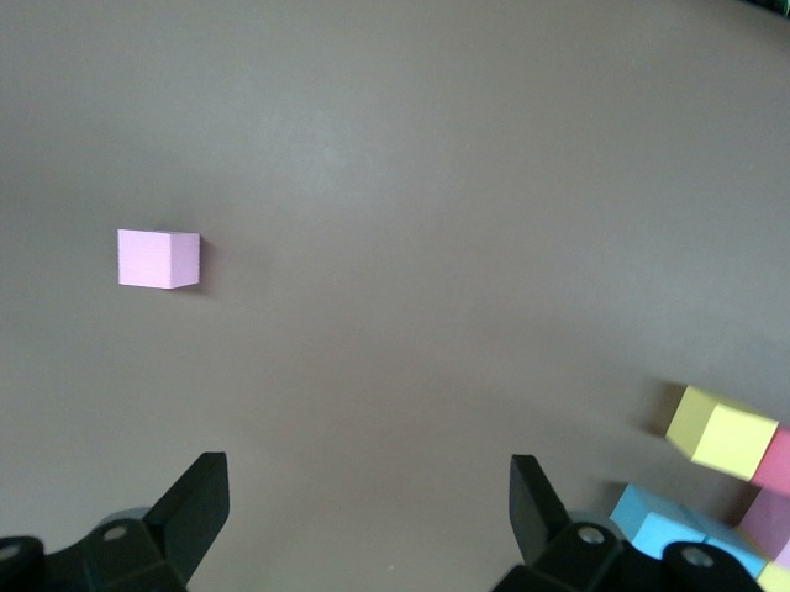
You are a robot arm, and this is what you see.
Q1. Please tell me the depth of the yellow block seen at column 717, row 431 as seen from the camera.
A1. 47.0 cm, roughly.

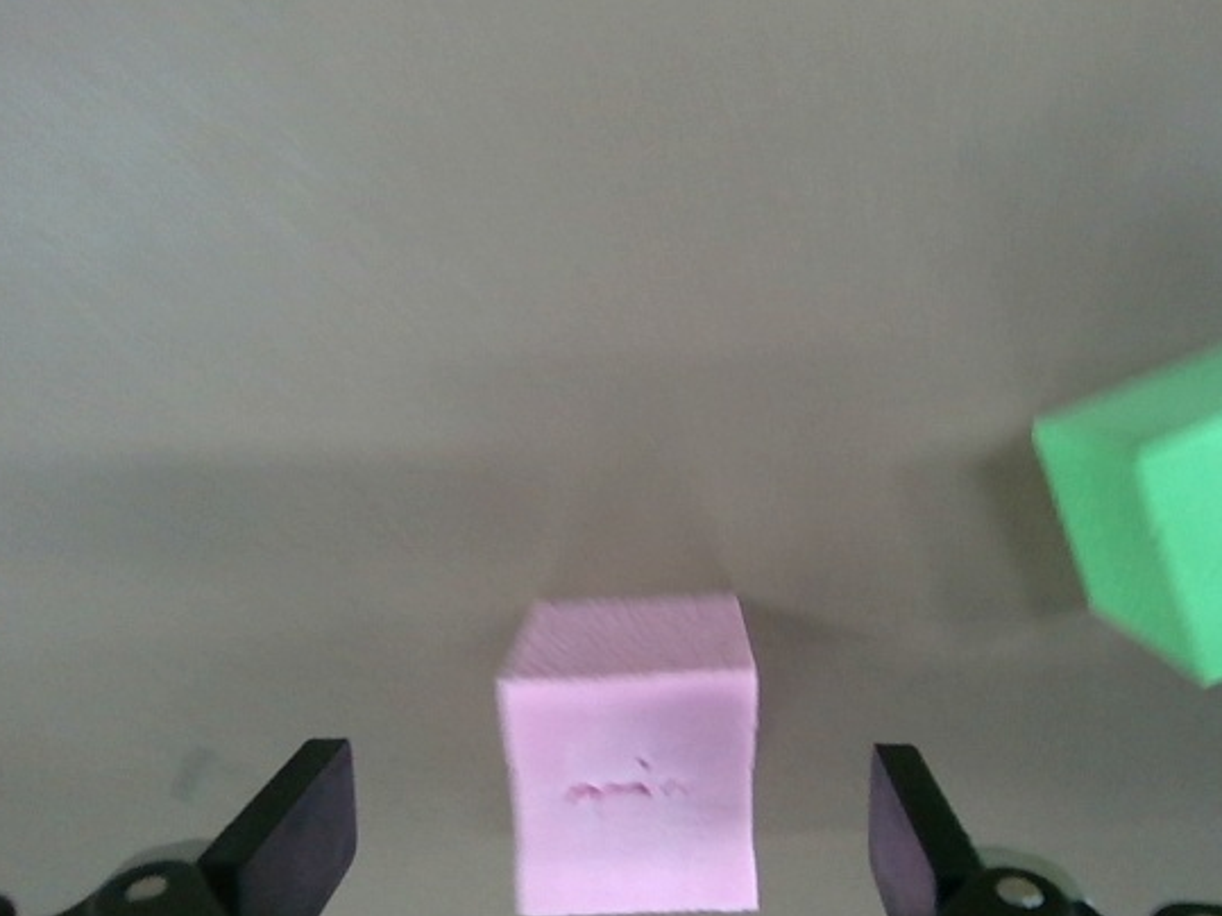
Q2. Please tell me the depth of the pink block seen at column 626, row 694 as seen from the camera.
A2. 20.5 cm, roughly.

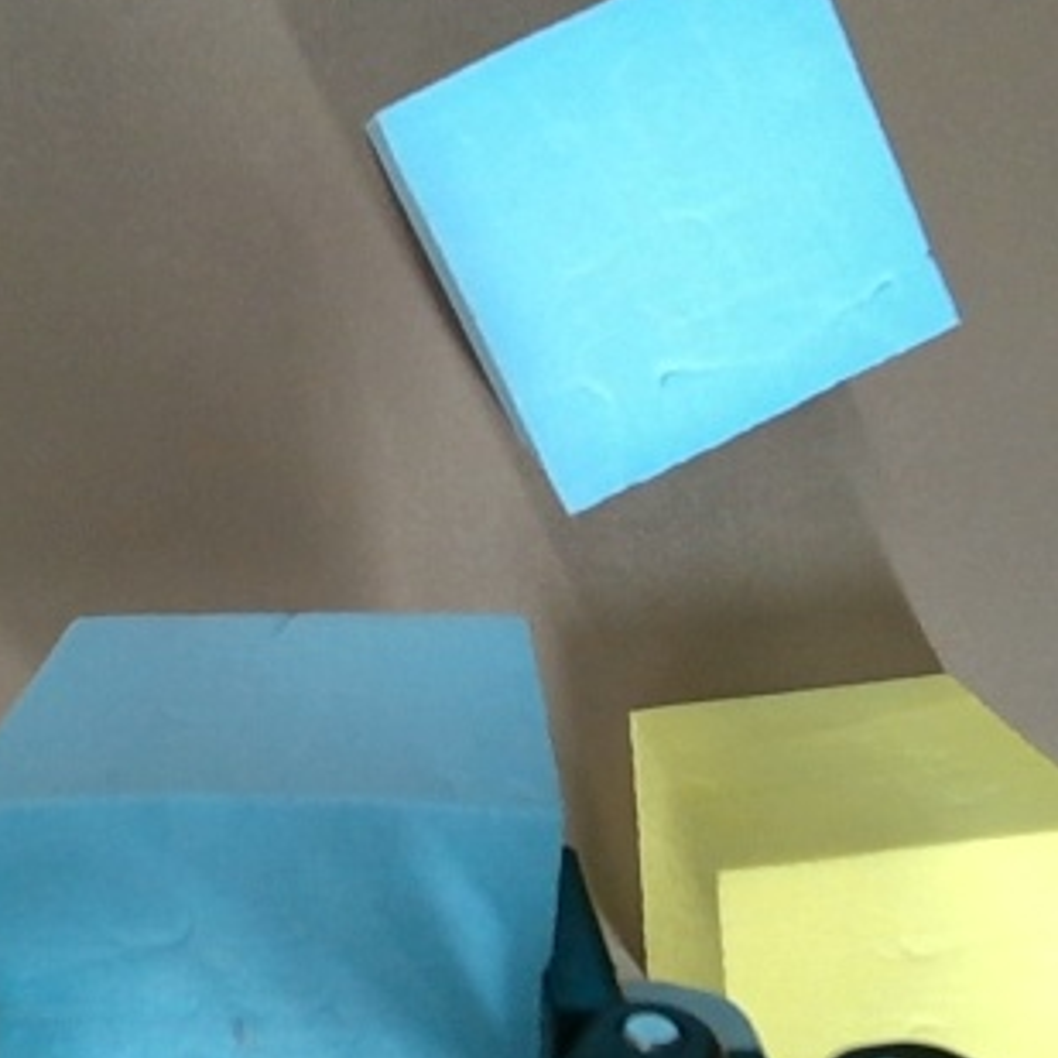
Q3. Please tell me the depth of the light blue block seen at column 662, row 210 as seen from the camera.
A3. 17.6 cm, roughly.

